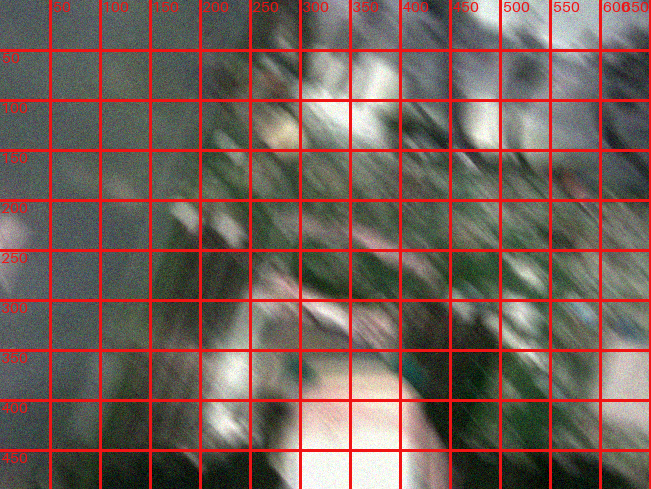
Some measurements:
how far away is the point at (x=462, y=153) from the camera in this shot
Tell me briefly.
The camera is 229mm from the point at (x=462, y=153).
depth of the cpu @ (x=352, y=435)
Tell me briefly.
Estimated at 142mm.
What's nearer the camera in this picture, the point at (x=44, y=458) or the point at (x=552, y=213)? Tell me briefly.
Should be the point at (x=44, y=458).
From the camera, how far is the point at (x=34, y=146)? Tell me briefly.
Its depth is about 118mm.
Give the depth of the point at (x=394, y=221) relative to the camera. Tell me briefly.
Somewhere near 228mm.
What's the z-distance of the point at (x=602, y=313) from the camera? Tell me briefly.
It's about 227mm away.
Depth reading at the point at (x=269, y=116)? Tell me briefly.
It's roughly 224mm from the lens.
